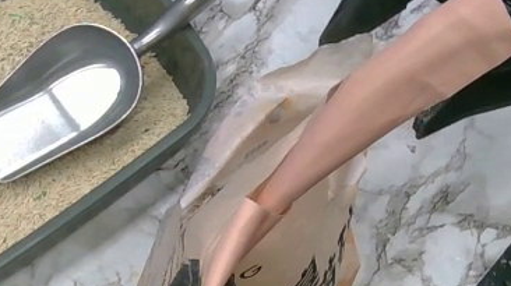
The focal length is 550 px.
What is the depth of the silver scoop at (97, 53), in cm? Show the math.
Real size ≈ 7.3 cm
Edges: (77, 25), (134, 106)
Apparent size = √((134 - 77)² + (106 - 25)²) = 99 px
Depth = focal length × real size / apparent size = 550 × 7.3 / 99 = 40.6 cm
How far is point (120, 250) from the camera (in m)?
0.42
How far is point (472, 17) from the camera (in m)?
0.10
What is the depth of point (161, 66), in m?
0.47
